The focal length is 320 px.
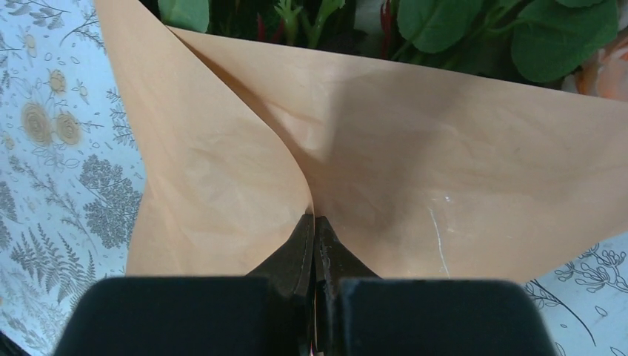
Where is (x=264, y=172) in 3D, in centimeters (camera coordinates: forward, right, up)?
(17.8, -2.9, 0.5)

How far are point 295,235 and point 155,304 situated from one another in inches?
3.21

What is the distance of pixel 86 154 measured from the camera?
27.5cm

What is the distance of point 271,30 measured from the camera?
17.7 centimetres

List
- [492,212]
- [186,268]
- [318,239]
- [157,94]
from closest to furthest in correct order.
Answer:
[318,239]
[492,212]
[157,94]
[186,268]

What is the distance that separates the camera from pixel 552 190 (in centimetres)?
15.2

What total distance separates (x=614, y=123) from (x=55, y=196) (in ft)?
1.376

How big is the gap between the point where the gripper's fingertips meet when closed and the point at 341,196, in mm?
33

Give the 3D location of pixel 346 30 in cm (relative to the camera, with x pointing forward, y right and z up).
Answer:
(17.1, 1.6, 8.1)

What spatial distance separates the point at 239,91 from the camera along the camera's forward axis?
0.174 meters

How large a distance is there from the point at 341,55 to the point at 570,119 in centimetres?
10.6

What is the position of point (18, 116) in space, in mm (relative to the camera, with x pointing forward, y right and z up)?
(291, -274, 60)

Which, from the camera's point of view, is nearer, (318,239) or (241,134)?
(318,239)

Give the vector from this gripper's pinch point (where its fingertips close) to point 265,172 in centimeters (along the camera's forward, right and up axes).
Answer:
(2.8, -2.8, 2.3)

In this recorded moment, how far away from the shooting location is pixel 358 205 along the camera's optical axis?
0.177 m

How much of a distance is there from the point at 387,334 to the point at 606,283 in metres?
0.200

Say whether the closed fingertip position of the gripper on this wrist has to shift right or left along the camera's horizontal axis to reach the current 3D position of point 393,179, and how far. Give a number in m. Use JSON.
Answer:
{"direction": "right", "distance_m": 0.041}

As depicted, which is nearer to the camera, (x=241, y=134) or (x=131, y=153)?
(x=241, y=134)

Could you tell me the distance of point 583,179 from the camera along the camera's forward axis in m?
0.147

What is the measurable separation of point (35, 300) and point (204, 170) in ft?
1.174

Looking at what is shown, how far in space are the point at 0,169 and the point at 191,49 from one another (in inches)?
11.95

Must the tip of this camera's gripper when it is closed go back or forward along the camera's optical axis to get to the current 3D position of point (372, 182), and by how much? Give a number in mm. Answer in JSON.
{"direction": "forward", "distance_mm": 23}

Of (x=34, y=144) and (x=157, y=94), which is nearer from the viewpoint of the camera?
(x=157, y=94)

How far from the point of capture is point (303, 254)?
0.094 metres

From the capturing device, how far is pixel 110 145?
261 millimetres

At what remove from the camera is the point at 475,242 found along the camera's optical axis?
0.547ft

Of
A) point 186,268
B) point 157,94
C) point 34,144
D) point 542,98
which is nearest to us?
point 542,98
